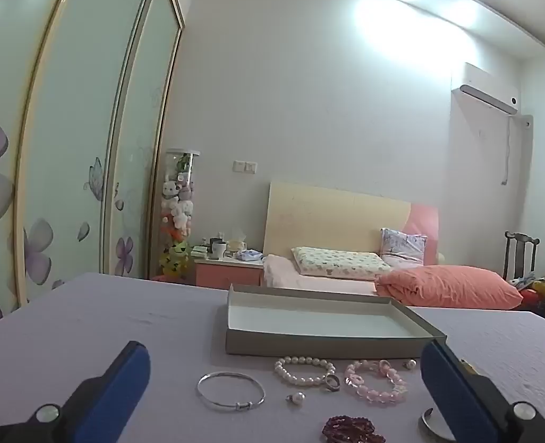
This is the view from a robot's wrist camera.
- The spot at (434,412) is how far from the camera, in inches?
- approximately 11.0 in
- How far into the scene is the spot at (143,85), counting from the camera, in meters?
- approximately 1.808 m
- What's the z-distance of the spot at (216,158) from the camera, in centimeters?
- approximately 245.9 cm
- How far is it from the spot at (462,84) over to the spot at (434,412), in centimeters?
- approximately 309.4 cm
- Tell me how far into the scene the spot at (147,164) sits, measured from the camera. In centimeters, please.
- approximately 219.9 cm
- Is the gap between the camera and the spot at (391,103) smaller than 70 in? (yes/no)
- no
